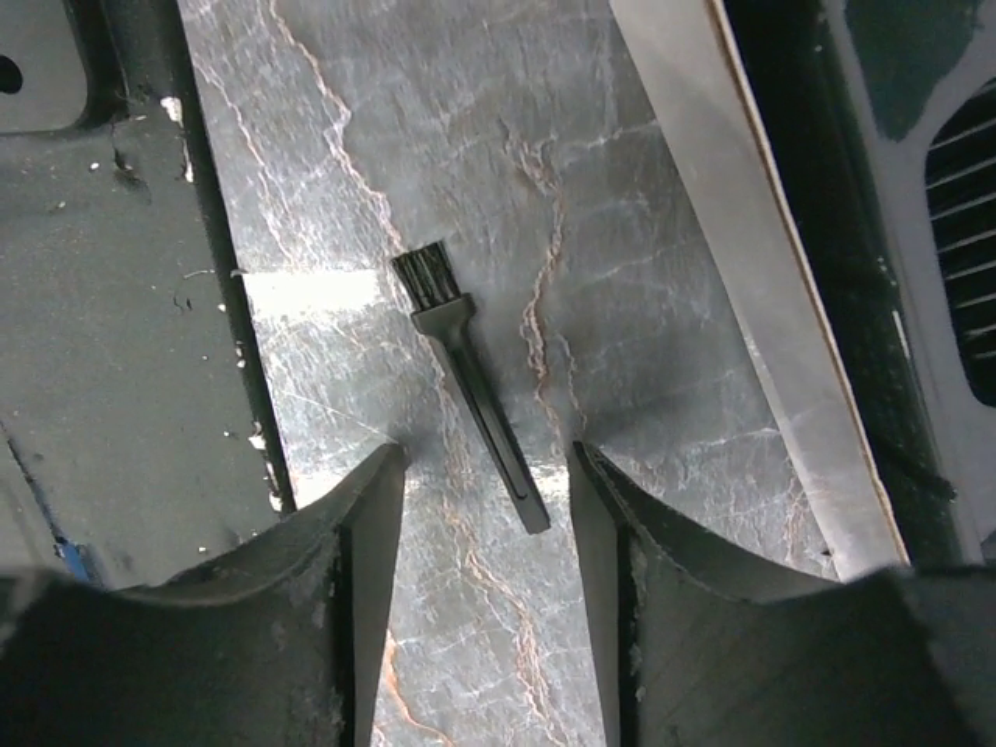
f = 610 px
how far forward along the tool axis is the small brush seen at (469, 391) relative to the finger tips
0.9 centimeters.

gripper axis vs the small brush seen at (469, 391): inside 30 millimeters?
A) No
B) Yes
B

